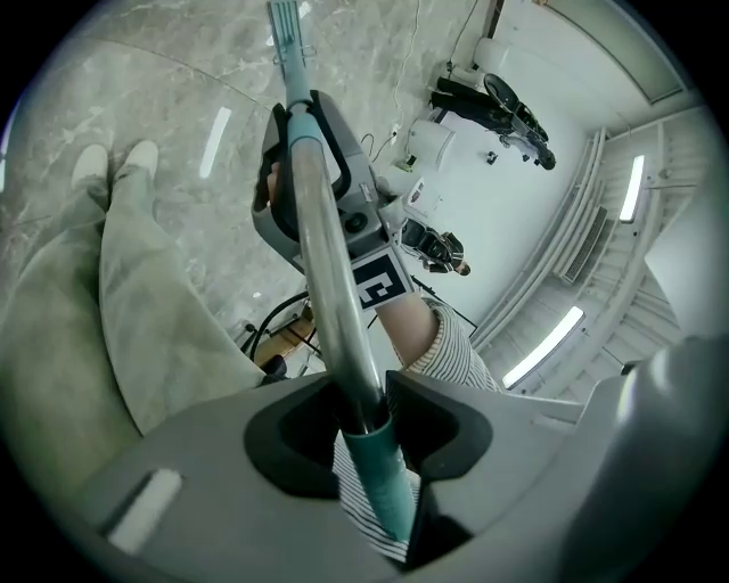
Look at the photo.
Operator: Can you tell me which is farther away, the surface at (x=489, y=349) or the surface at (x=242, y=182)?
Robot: surface at (x=489, y=349)
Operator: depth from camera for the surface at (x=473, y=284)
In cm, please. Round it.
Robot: 261
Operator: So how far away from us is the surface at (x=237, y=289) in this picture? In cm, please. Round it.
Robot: 92
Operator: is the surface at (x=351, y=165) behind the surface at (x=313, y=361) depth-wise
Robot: no
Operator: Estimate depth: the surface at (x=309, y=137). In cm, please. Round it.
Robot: 9
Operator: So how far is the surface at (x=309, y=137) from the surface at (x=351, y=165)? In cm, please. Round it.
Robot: 4
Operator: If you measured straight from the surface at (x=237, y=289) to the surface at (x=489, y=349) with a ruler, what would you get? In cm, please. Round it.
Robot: 343
